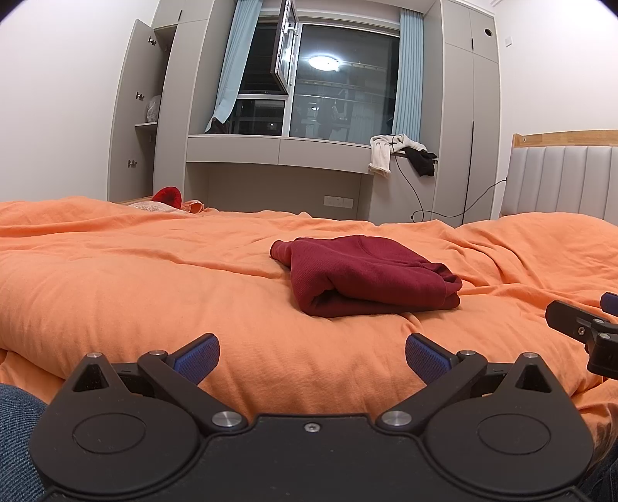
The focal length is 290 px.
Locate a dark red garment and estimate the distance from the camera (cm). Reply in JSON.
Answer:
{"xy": [367, 274], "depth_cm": 30.0}

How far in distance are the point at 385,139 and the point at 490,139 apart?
86.5cm

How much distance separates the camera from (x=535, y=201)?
46.03 inches

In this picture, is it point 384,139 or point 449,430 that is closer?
point 449,430

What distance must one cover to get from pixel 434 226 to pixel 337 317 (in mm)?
634

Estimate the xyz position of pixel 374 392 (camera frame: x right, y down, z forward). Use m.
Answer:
(0.046, 0.096, 0.204)

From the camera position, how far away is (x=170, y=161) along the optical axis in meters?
1.880

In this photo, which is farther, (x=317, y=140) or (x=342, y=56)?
(x=342, y=56)

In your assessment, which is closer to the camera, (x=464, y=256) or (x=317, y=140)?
(x=464, y=256)

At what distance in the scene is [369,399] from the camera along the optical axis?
0.661ft

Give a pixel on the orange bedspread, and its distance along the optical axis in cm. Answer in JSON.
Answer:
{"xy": [154, 278], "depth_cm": 29.8}

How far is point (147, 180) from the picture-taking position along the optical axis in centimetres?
218.6

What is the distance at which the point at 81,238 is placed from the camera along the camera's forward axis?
437mm

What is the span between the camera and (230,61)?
79.03 inches

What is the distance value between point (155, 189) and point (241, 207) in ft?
2.640

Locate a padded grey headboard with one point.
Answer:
[559, 178]

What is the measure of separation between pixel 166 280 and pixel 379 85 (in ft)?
9.862

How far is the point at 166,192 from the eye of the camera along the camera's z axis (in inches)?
51.43

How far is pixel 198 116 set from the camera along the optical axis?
6.293 ft

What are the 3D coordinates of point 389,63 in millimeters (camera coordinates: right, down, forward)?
(781, -2128, 2412)
